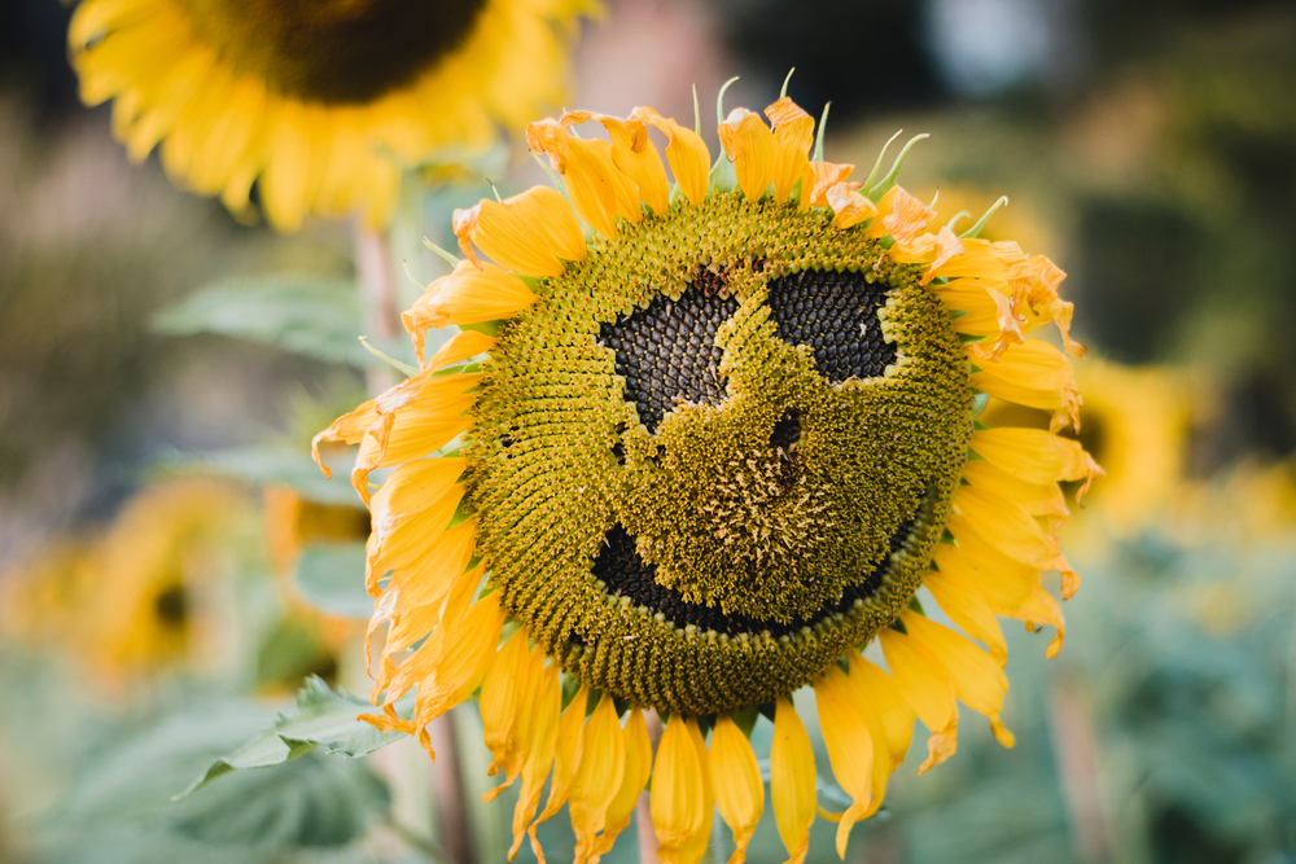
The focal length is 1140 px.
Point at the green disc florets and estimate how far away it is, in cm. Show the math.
Position in the image: (718, 451)
Opposite edges: (559, 657), (881, 249)
Apparent size = sqrt((881 - 559)**2 + (657 - 249)**2) = 520 px
Physical size ~ 17.4 cm
Distance from the camera = focal length * physical size / apparent size = 1140 * 17.4 / 520 = 38.1 cm
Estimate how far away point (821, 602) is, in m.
0.389
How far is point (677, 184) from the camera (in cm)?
39.2
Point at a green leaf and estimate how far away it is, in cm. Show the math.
Position in the image: (283, 318)
Opposite edges: (163, 310), (412, 349)
Apparent size = sqrt((412 - 163)**2 + (349 - 310)**2) = 252 px
Physical size ~ 12.4 cm
Distance from the camera = focal length * physical size / apparent size = 1140 * 12.4 / 252 = 56.1 cm
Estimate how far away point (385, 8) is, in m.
0.563
